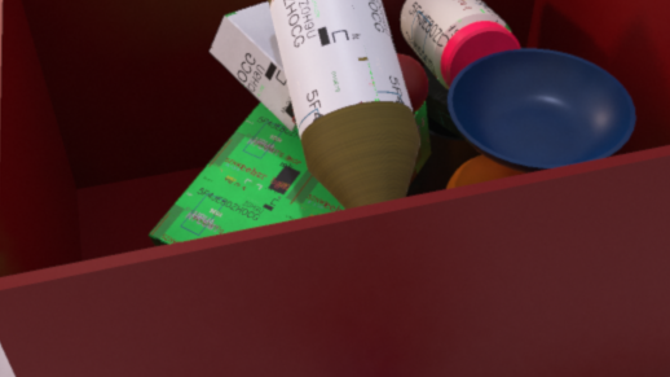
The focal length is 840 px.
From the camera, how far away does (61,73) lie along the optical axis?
61.9cm

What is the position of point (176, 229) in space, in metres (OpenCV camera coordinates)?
(-0.093, 0.024, 0.507)

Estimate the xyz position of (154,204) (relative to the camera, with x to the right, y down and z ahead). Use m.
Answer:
(-0.143, 0.012, 0.682)

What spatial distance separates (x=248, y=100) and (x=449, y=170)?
0.560ft

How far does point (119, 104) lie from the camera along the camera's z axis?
649 mm

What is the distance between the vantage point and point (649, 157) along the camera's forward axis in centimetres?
39.5

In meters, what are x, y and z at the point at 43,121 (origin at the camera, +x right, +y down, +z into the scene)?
(-0.191, -0.045, 0.570)

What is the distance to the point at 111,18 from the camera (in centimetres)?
60.0

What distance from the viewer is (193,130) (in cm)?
68.4

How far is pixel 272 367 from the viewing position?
0.424 metres

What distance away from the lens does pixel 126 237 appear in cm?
65.6

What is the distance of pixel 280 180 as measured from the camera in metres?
0.515

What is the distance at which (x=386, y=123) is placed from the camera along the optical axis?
418 millimetres
